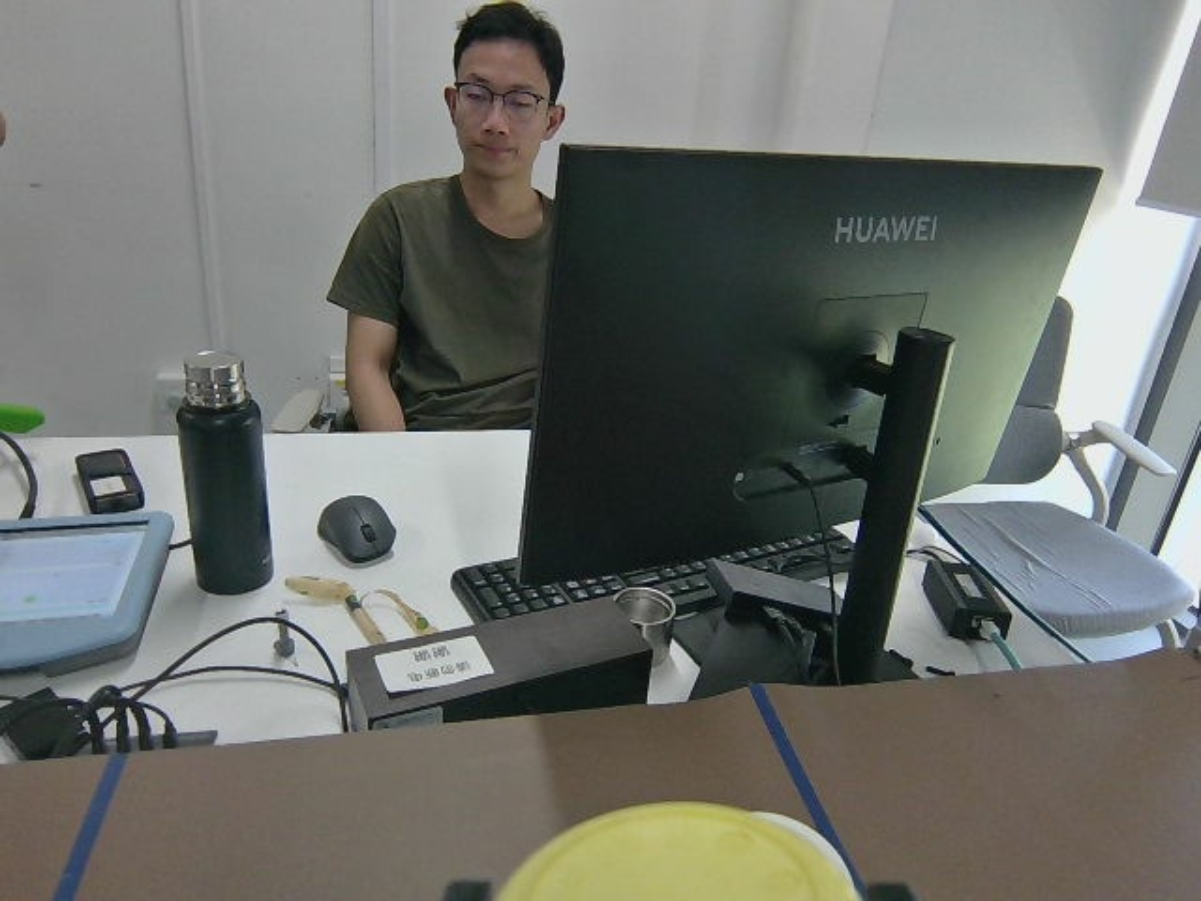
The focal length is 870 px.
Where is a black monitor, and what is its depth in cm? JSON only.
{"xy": [723, 282], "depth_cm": 58.8}
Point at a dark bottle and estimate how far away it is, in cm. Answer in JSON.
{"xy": [218, 417], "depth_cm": 76.0}
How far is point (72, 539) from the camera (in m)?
0.838
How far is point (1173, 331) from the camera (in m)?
2.158
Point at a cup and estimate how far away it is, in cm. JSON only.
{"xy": [648, 609], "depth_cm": 79.3}
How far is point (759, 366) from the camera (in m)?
0.637
